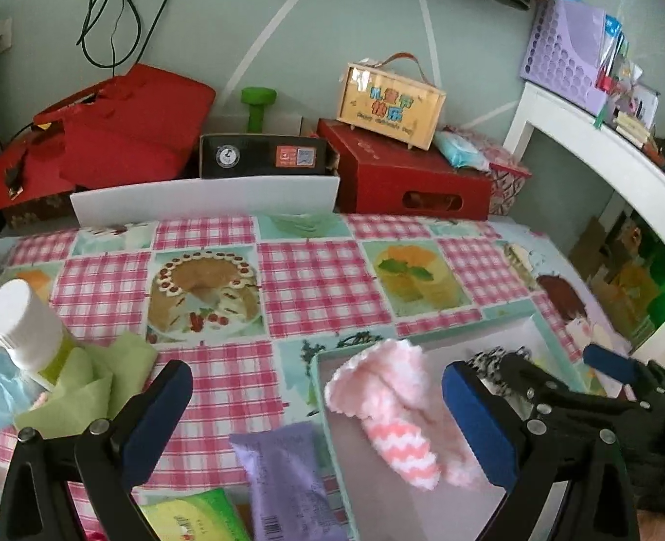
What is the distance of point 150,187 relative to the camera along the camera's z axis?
0.339 m

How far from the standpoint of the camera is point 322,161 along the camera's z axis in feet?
1.358

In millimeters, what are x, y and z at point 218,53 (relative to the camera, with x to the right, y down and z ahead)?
(-228, -452, 466)

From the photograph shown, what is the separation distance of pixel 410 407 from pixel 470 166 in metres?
0.537

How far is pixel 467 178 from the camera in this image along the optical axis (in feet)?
1.774

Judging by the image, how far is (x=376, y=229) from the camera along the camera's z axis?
1.306 ft

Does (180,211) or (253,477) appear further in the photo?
(180,211)

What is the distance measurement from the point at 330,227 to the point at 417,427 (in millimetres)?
269

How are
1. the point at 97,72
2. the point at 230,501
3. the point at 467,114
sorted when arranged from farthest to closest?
the point at 467,114 → the point at 97,72 → the point at 230,501

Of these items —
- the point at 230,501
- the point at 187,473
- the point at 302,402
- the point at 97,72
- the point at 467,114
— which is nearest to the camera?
the point at 230,501

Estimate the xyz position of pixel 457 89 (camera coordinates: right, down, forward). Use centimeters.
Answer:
(33.9, -48.1, 64.0)

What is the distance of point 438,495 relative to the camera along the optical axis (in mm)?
176

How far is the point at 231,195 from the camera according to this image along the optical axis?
0.383 m

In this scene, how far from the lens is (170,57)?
0.433 meters

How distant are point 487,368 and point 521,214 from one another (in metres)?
1.054

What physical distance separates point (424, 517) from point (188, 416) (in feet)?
0.658

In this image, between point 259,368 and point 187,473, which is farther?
point 259,368

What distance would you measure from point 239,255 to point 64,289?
0.695ft

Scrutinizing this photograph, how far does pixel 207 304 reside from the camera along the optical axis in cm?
26.8

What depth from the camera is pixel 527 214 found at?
1.035 m

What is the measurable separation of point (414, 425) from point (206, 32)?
27.84 inches

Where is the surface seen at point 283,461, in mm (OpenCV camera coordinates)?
(-31, 127, 169)

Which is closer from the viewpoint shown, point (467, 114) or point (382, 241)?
point (382, 241)
